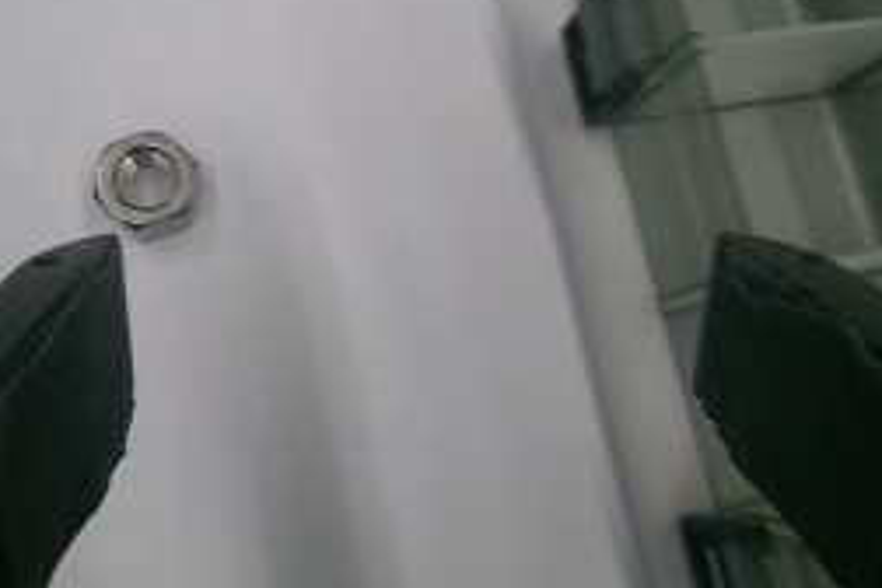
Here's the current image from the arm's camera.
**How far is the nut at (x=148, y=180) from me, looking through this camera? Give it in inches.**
It's about 6.9 inches away.

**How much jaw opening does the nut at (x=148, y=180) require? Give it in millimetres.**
Best guess: 24 millimetres.

